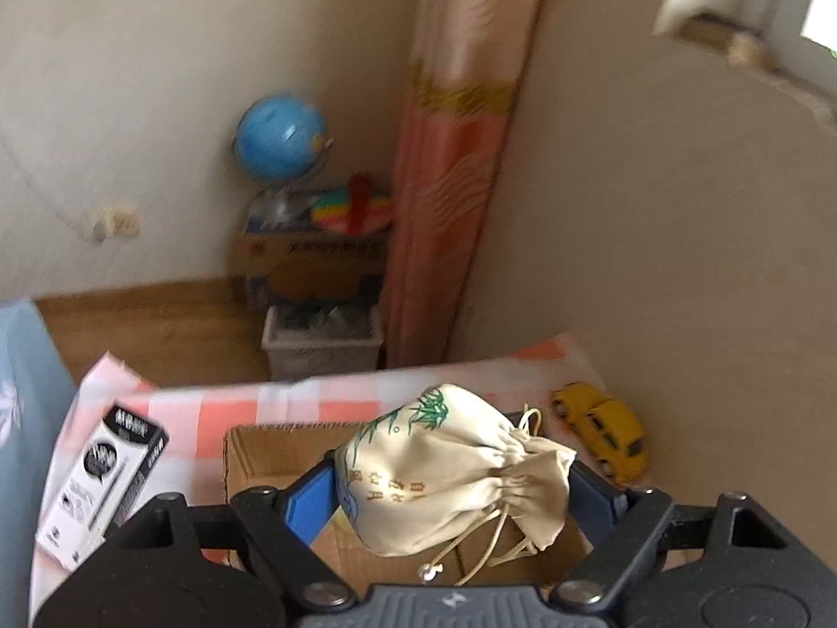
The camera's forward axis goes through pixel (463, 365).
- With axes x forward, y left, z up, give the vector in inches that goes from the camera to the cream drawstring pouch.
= (5.2, 0.1, -1.2)
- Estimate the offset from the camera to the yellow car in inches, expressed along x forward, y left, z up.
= (14.8, -5.3, -2.0)
